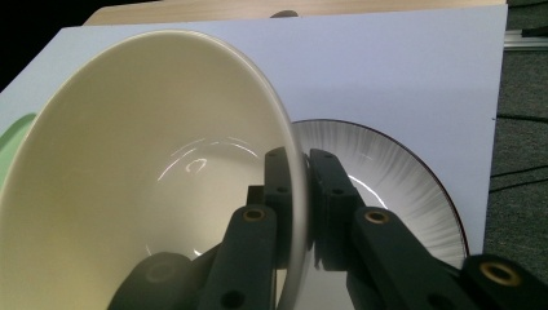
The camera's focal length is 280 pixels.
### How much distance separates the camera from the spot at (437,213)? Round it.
16 centimeters.

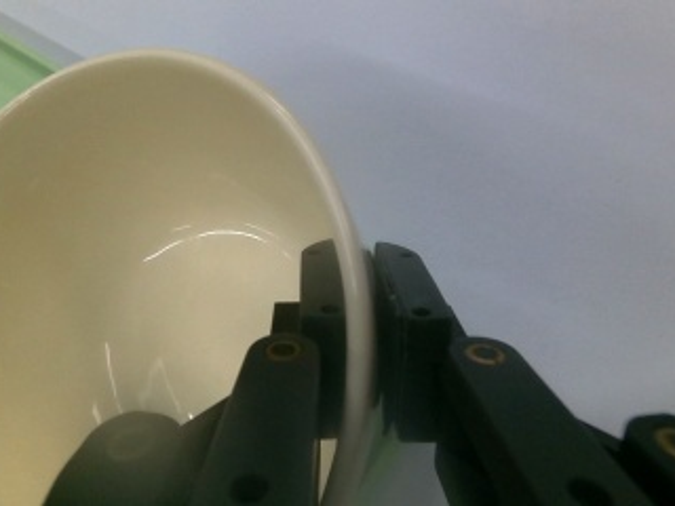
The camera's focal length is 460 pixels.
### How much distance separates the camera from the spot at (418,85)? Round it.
15 centimeters.

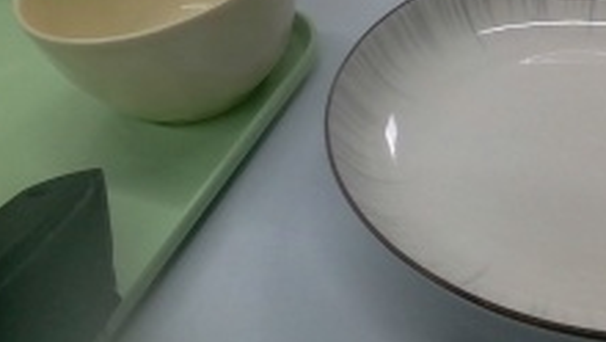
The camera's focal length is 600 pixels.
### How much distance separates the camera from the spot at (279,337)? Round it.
19 centimeters.

